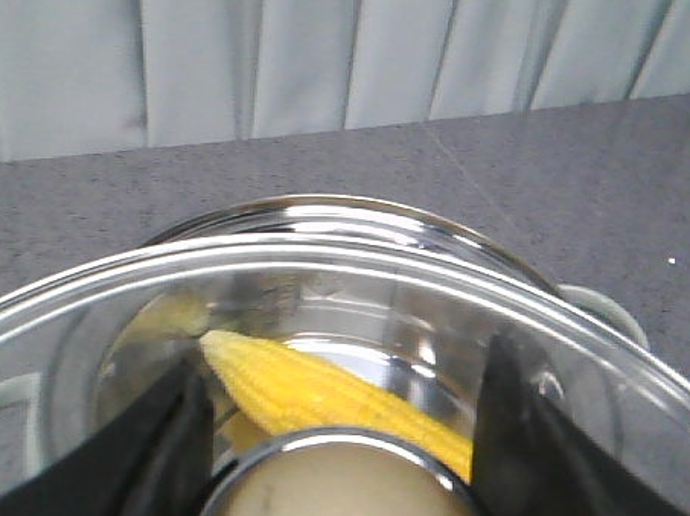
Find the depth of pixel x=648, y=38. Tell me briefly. Close to 0.810 m.
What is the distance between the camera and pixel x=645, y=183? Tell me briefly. Roughly 0.717 m from the viewpoint.
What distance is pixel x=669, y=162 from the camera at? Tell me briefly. Its depth is about 0.754 m.
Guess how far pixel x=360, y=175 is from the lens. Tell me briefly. That's 0.674 m.
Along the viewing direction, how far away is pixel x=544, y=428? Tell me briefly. Close to 0.101 m.
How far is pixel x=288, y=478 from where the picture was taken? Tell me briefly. Maybe 0.101 m.
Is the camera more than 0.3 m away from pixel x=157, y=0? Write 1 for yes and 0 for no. 1
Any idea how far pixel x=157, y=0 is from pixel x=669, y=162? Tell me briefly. Best guess: 0.513 m.
